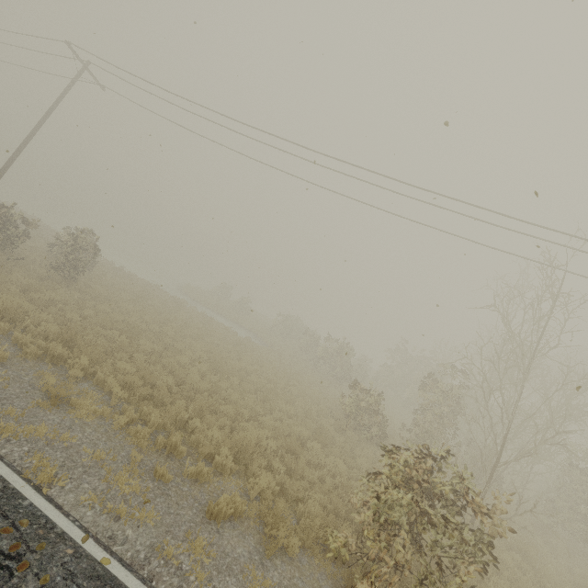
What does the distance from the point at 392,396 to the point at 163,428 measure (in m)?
25.5

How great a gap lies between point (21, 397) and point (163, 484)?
12.8 feet

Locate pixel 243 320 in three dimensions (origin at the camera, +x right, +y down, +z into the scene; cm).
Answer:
(-548, 281, 3158)

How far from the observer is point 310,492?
8.25 meters

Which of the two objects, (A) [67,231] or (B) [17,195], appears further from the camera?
(B) [17,195]

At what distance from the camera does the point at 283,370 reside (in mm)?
19484

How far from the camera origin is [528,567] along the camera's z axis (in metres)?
9.75

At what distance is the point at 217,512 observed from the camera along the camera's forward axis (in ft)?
19.8

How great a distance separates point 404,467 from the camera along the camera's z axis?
639 cm

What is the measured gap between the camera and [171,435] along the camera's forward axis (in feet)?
23.7

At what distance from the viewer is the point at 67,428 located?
653 centimetres

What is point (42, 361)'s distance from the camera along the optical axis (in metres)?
8.48

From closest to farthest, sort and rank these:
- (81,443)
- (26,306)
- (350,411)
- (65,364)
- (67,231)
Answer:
(81,443), (65,364), (26,306), (350,411), (67,231)

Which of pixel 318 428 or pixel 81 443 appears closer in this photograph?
pixel 81 443

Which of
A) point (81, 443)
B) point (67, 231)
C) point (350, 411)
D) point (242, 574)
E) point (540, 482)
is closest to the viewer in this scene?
point (242, 574)

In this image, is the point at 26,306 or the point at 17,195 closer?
the point at 26,306

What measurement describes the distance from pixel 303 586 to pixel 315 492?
306cm

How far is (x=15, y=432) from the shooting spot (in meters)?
5.82

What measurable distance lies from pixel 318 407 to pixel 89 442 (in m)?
10.8

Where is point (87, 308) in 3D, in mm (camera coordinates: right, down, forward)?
(-9559, 660, 13625)

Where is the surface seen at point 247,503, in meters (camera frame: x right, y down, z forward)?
(-1.09, 4.93, 6.94)
